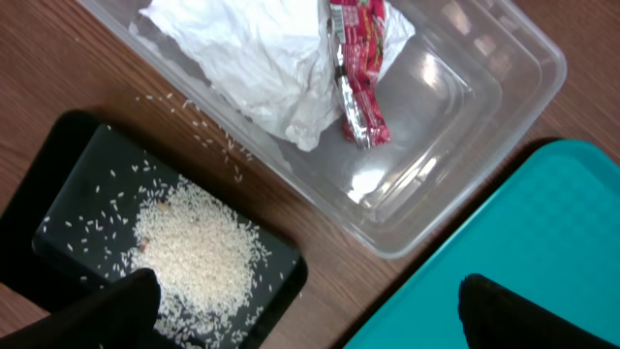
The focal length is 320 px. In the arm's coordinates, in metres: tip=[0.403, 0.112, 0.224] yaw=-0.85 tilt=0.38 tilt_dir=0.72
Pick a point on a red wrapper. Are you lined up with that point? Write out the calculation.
Red wrapper: pixel (358, 15)
Spot straight below the gripper: (309, 191)
Offset right in the picture ≈ 0.036 m
Offset up in the picture ≈ 0.149 m
Picture right, in the arm's axes = (cos(yaw), sin(yaw)) = (cos(-0.85), sin(-0.85)) = (0.660, -0.751)
Picture up, in the arm's axes = (-sin(yaw), cos(yaw)) = (0.751, 0.660)
Move = offset right * picture right + offset up * picture up = 0.036 * (0.660, -0.751) + 0.149 * (0.751, 0.660) = (0.136, 0.071) m
New position = tip + move = (0.403, 0.112) + (0.136, 0.071) = (0.539, 0.183) m
Length of the move = sqrt(0.136^2 + 0.071^2) = 0.153 m
Lined up (within 0.02 m)? 0.153 >= 0.02, so no
